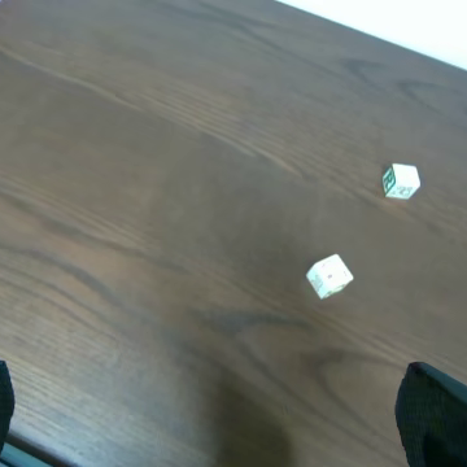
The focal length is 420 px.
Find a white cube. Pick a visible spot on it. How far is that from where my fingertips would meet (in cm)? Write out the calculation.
Where the fingertips would meet: at (197, 382), depth ≈ 9.5 cm
White cube: at (330, 276), depth ≈ 42.5 cm
Forward = object depth - fingertip depth = 42.5 - 9.5 = 33.0 cm
Right of the fingertips ≈ 13.0 cm
Down from the fingertips ≈ 1.0 cm
Total distance = √(forward² + right² + down²) = √(33.0² + 13.0² + 1.0²) = 35.5 cm
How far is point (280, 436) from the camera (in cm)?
36.9
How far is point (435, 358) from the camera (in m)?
0.422
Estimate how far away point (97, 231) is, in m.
0.451
